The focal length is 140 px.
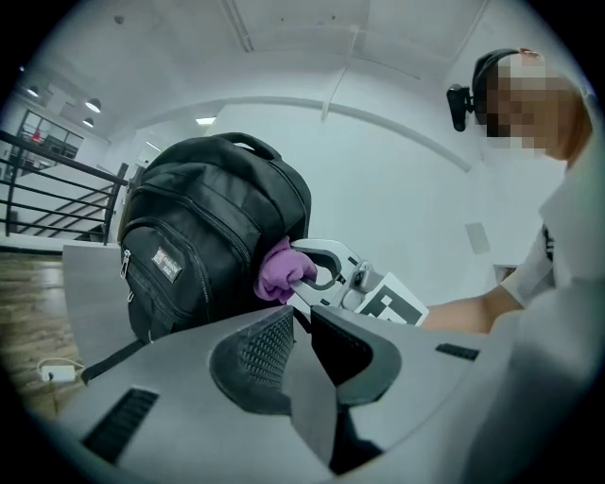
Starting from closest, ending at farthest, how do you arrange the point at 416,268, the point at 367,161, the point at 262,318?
the point at 262,318, the point at 416,268, the point at 367,161

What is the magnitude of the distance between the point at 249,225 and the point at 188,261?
9.1 centimetres

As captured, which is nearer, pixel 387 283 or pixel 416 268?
pixel 387 283

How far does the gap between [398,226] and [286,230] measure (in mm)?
821

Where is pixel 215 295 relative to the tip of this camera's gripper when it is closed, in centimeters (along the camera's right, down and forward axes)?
(-9.7, 0.7, 2.0)

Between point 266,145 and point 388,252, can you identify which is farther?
point 388,252

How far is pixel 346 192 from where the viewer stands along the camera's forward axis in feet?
2.62

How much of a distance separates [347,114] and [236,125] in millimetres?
893

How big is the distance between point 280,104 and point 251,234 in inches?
53.49

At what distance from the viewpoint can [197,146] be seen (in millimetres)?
167

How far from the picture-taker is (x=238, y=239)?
132 mm

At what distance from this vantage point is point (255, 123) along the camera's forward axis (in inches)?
36.90

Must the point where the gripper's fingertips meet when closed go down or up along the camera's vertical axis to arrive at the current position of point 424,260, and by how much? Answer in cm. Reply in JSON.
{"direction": "down", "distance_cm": 8.6}

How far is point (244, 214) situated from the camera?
0.496ft

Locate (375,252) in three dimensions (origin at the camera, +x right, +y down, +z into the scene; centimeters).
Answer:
(41.9, 8.8, 74.7)

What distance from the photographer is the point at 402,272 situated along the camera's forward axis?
713 millimetres

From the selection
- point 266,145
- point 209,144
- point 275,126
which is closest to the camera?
point 209,144

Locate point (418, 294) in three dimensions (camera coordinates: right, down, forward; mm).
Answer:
(700, 343, 682)

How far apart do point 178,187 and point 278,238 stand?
0.550ft

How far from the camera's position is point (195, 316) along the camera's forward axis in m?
0.12

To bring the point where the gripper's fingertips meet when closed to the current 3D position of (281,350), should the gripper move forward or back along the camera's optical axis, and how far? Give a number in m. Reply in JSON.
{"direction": "back", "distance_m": 0.020}

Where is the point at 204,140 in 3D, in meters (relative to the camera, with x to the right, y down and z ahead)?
(-0.143, -0.144, 0.164)

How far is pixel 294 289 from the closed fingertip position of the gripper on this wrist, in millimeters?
90

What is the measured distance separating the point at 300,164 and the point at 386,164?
0.55 meters

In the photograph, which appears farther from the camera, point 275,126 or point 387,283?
point 275,126

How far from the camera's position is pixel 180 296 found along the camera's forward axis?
12.8cm

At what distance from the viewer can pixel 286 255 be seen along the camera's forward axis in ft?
0.60
